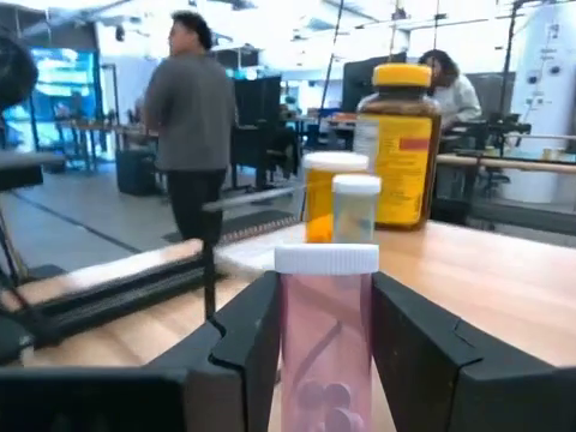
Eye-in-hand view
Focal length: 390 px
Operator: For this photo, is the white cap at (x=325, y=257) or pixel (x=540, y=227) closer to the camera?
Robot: Pretty sure it's the white cap at (x=325, y=257).
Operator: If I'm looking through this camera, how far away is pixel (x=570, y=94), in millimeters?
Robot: Pixel (x=570, y=94) sits about 3577 mm away.
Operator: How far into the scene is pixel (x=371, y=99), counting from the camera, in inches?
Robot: Estimated at 12.9 in.
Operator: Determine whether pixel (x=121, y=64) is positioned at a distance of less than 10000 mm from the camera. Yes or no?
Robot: yes
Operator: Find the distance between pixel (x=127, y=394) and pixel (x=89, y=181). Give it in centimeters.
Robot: roughly 620.8 cm
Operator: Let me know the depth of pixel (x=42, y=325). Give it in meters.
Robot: Maybe 0.409 m.
